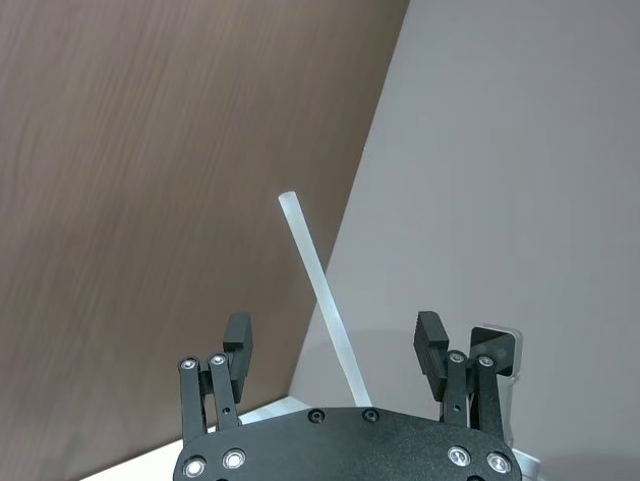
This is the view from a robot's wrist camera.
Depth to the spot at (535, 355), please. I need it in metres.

0.734 m

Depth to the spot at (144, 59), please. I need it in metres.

0.394 m

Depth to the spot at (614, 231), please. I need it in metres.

0.681 m

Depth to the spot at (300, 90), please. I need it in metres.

0.641 m

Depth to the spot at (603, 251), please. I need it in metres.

0.687 m

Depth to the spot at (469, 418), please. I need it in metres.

0.142 m

